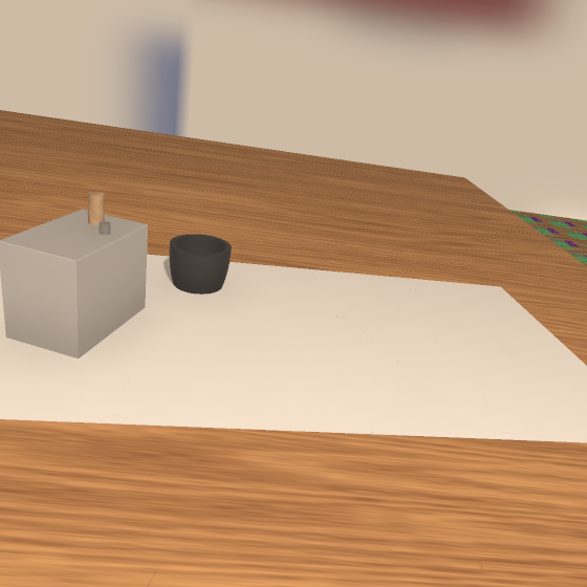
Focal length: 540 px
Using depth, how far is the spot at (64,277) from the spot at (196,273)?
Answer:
5 in.
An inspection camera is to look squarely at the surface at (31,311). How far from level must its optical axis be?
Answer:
0 deg.
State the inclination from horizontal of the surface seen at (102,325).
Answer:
90 deg.
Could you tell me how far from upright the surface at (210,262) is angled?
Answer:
1 deg.
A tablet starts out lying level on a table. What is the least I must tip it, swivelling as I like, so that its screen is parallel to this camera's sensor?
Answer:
65 deg.
